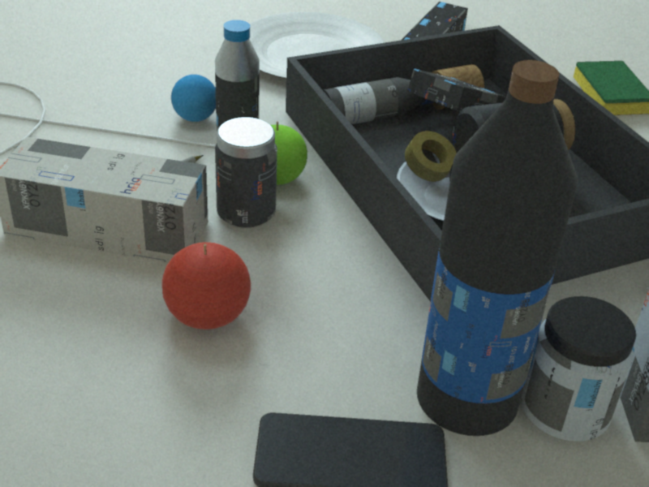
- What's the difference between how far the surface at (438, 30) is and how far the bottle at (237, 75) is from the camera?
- Roughly 24.9 centimeters farther from the camera.
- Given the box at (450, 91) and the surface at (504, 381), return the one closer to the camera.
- The surface at (504, 381) is in front.
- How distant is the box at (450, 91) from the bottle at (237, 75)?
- Just about 24.2 centimeters.
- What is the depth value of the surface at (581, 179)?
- About 107.0 centimeters from the camera.
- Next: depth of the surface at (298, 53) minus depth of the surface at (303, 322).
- The surface at (298, 53) sits 42.1 centimeters further back.
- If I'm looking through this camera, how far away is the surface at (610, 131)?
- 104.6 centimeters or so.
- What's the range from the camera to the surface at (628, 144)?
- I'd estimate 102.3 centimeters.
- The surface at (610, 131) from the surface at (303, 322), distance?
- Straight line: 43.5 centimeters.
